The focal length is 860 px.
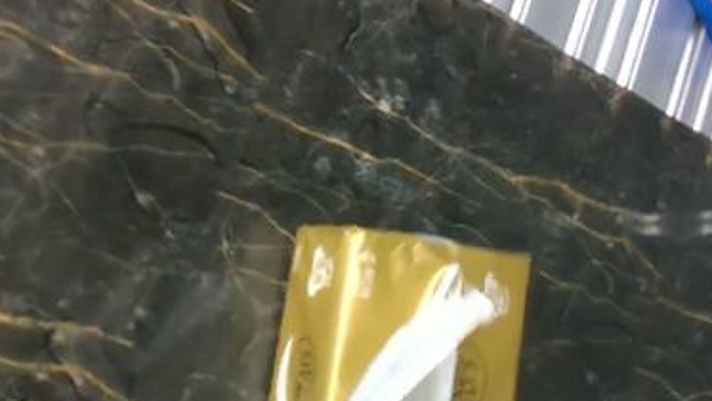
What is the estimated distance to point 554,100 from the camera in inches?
17.51

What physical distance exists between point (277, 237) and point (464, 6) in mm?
147

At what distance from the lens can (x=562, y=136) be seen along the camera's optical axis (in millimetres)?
446

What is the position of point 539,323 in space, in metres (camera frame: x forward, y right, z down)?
(0.437, 0.093, 0.062)

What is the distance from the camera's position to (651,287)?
0.476m

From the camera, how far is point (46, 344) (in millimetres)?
319

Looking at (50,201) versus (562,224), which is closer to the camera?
(50,201)

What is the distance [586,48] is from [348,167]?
6.17 inches

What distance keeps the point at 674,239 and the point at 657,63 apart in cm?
9.7

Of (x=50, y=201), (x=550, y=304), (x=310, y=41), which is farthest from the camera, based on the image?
(x=550, y=304)

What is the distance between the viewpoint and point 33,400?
317 mm

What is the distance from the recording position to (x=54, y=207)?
12.68 inches

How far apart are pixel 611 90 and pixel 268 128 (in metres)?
0.200

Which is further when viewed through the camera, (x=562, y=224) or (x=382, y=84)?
(x=562, y=224)

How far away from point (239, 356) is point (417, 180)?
0.116 m

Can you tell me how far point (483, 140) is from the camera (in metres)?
0.422

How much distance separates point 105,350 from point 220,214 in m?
0.071

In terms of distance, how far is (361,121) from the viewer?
38.9 centimetres

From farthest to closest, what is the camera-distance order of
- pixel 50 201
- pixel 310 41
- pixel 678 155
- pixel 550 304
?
pixel 678 155
pixel 550 304
pixel 310 41
pixel 50 201

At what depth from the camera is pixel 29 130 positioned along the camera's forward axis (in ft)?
1.045

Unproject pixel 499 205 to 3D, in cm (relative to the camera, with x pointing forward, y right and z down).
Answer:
(42.6, 7.0, 0.2)

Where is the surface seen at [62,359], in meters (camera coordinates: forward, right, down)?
(0.322, -0.111, 0.060)
